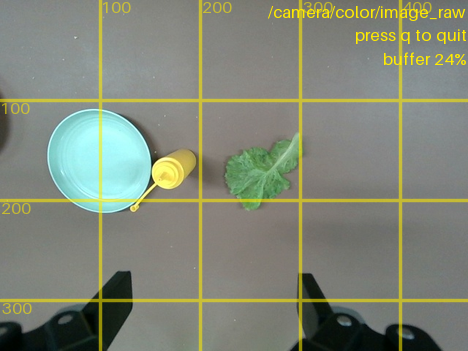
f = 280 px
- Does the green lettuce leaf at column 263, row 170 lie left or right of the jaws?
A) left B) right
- B
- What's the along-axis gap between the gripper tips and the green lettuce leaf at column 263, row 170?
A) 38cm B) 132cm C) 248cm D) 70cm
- A
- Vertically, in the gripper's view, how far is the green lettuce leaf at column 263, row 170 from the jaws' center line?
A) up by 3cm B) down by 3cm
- A
